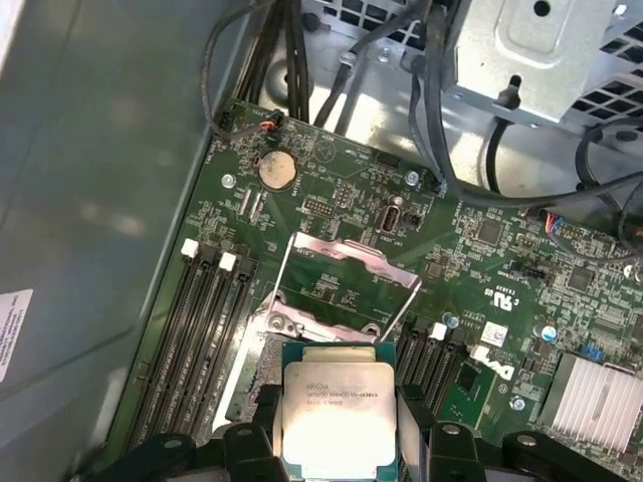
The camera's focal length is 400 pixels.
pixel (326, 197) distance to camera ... 22.0cm
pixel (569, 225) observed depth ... 22.3cm
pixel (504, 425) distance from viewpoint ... 22.4cm
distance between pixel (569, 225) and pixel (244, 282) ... 18.3cm
